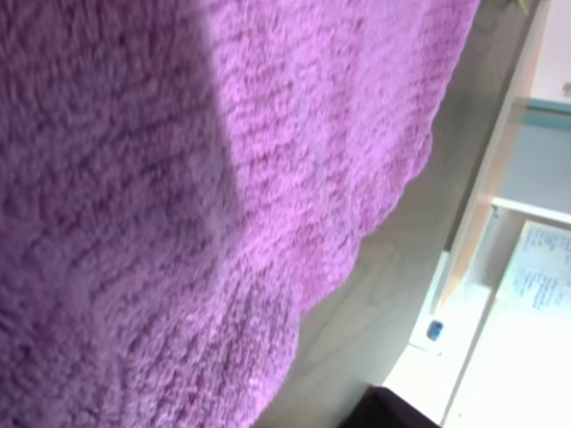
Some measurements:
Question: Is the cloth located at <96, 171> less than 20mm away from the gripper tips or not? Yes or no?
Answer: no

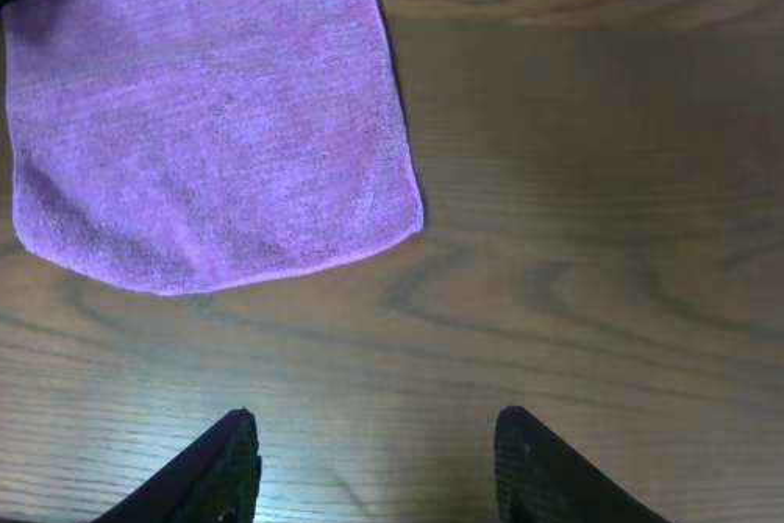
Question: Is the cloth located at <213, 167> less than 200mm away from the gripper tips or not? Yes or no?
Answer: no

